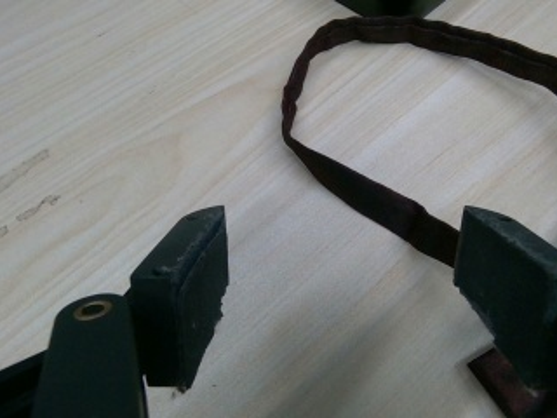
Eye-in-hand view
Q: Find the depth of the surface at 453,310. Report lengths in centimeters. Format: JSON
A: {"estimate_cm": 12.7}
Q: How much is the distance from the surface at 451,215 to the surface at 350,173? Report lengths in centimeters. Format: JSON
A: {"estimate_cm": 4.3}
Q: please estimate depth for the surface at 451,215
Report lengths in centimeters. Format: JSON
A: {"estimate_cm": 14.2}
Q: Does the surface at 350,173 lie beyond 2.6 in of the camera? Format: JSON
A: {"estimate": true}
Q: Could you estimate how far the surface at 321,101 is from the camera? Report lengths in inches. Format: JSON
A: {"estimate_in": 6.9}
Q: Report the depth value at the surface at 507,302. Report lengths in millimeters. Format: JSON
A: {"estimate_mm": 75}
